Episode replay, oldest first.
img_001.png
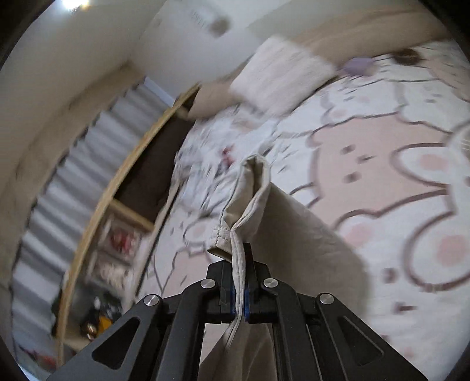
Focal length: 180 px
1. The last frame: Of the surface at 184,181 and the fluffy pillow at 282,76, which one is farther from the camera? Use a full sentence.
Comparing the surface at 184,181 and the fluffy pillow at 282,76, the more distant object is the surface at 184,181.
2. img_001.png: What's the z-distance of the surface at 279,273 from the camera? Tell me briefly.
The depth at the surface at 279,273 is 5.5 in.
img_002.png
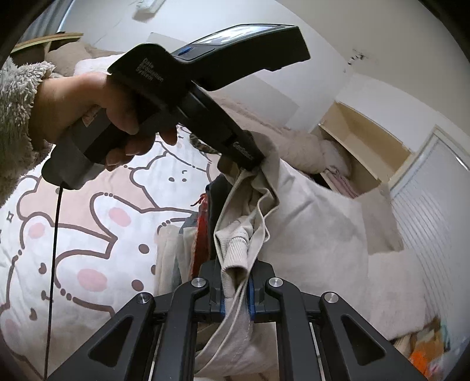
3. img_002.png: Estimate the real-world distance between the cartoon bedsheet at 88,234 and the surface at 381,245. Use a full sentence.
As the crow flies, the cartoon bedsheet at 88,234 to the surface at 381,245 is 41.3 in.
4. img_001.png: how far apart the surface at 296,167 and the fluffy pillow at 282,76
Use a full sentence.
Taking depth into account, the surface at 296,167 and the fluffy pillow at 282,76 are 16.9 in apart.
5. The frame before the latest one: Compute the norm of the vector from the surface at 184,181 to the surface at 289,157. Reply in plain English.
Straight-line distance, the surface at 184,181 to the surface at 289,157: 22.4 in.
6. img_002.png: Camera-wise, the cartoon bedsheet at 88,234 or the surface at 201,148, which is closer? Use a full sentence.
For the cartoon bedsheet at 88,234 versus the surface at 201,148, closer to the camera is the cartoon bedsheet at 88,234.
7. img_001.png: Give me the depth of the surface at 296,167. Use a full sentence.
From the lens, the surface at 296,167 is about 17.4 in away.
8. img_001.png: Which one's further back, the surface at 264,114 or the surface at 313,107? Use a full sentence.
Of the surface at 264,114 and the surface at 313,107, the camera is farther from the surface at 264,114.
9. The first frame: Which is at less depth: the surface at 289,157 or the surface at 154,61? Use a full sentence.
Checking the surface at 289,157 against the surface at 154,61, the one with less depth is the surface at 289,157.
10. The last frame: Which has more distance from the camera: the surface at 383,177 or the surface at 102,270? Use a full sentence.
Comparing the surface at 383,177 and the surface at 102,270, the more distant object is the surface at 383,177.
